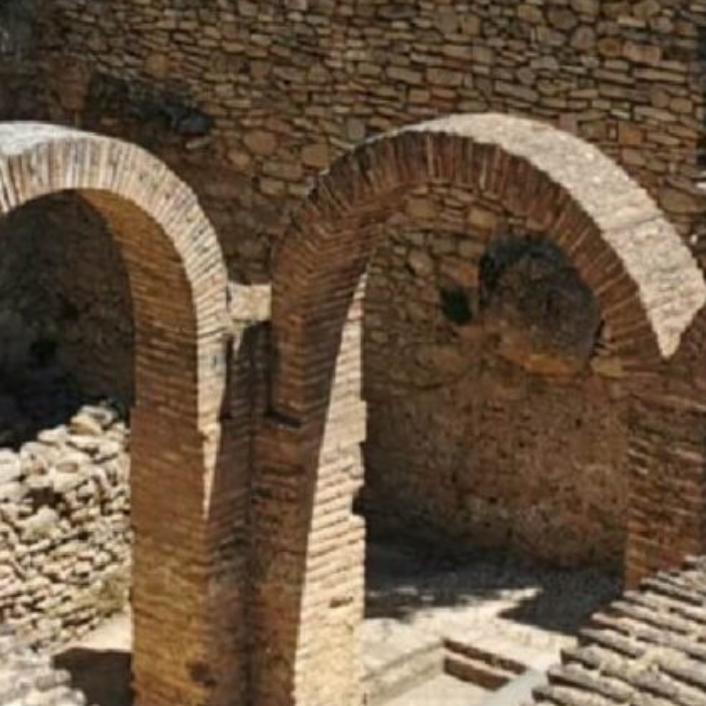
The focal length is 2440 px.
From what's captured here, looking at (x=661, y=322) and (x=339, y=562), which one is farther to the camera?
(x=339, y=562)

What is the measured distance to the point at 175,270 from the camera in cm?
1153

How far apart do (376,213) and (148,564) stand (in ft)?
7.53

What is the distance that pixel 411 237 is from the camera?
13.9 meters

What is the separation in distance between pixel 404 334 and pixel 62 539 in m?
2.49

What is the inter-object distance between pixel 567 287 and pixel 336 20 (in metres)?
2.06

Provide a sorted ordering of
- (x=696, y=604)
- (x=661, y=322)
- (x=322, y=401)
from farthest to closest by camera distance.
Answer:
(x=322, y=401) > (x=661, y=322) > (x=696, y=604)

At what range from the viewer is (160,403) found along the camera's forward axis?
11868mm

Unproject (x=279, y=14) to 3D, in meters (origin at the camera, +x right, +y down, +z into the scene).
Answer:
(-0.43, -1.96, 14.11)

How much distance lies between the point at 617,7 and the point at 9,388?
501 centimetres

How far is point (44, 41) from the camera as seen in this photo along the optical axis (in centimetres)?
1539

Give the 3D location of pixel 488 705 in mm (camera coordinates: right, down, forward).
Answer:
(691, 1793, 12371)

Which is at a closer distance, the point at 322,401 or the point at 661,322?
the point at 661,322

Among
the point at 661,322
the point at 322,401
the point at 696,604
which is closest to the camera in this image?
the point at 696,604

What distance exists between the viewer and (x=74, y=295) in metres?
15.8

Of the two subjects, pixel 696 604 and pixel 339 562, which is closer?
pixel 696 604

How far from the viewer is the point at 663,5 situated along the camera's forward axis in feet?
41.0

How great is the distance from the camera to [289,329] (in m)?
11.8

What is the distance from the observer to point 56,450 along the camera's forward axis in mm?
12861

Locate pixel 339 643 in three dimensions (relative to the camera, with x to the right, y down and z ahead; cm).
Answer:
(-7, 148, 1236)

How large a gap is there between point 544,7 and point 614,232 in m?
3.06

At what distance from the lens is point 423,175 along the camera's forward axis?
10745mm

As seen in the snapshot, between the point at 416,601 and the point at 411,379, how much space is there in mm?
1388
